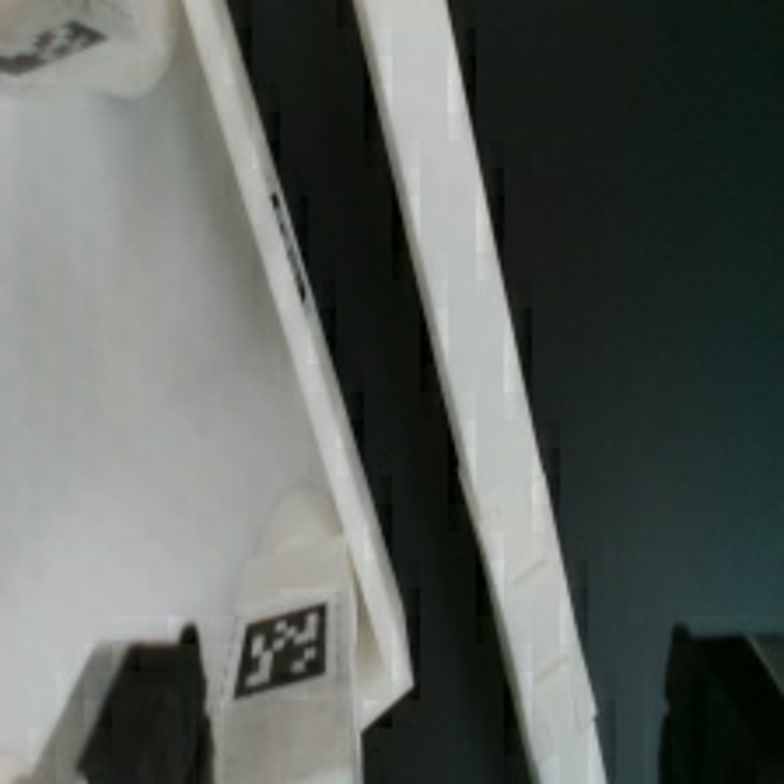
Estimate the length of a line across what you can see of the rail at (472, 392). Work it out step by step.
True size ≈ 2.4 cm
Opposite edges: (445, 399), (524, 382)
Size in the image = √((524 - 445)² + (399 - 382)²) = 81 px
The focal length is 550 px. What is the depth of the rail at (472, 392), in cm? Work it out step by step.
Distance = focal length · true size / size in the image = 550 · 2.4 / 81 = 16.3 cm
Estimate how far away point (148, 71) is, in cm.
15.7
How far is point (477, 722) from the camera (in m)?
0.208
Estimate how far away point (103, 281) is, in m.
0.173
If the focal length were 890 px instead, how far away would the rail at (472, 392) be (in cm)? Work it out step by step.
Distance = focal length · true size / size in the image = 890 · 2.4 / 81 = 26.4 cm
